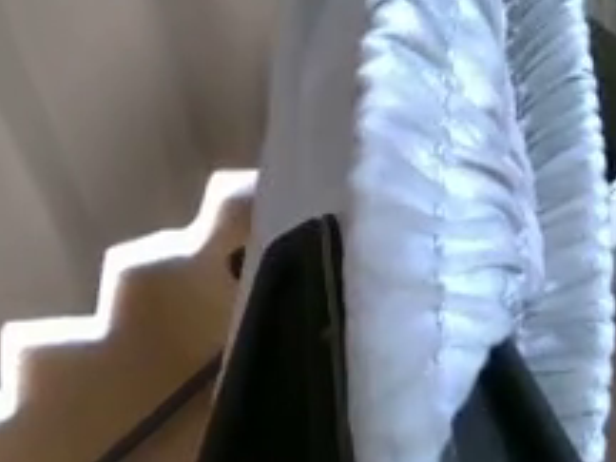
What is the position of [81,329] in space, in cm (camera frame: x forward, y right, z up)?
(121.9, -30.1, -13.1)

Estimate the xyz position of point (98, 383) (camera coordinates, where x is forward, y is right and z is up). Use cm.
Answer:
(119.8, -27.5, -20.0)

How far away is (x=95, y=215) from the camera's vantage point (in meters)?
1.153

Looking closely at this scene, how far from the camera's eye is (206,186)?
50.46 inches

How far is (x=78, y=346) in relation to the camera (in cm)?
122.0

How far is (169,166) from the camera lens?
1209 mm

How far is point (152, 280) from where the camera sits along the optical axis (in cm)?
128.1

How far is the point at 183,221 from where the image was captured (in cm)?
128.5

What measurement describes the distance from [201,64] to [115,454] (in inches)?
19.42

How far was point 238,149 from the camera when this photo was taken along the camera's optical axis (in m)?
1.287

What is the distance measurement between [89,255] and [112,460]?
10.26 inches

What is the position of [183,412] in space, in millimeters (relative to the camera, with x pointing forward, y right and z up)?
(1169, -159, -231)

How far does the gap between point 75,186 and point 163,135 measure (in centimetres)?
13.5

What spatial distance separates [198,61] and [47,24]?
225 millimetres

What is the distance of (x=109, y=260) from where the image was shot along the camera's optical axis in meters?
1.217

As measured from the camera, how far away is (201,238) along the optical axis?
1314 mm
